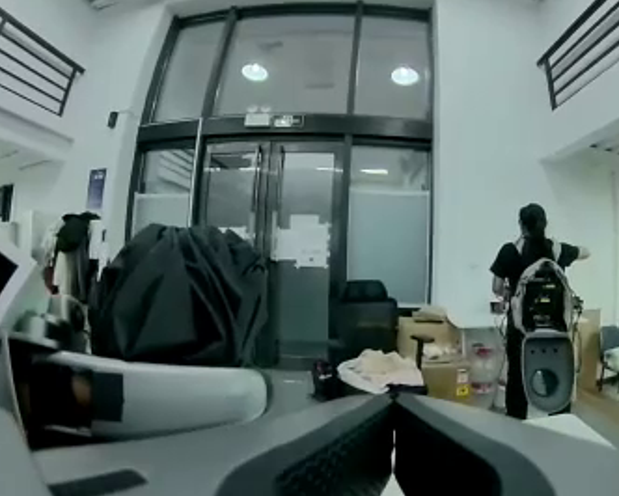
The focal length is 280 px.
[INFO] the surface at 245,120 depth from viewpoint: 310 centimetres
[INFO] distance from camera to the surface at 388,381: 151 centimetres
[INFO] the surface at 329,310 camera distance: 289 centimetres
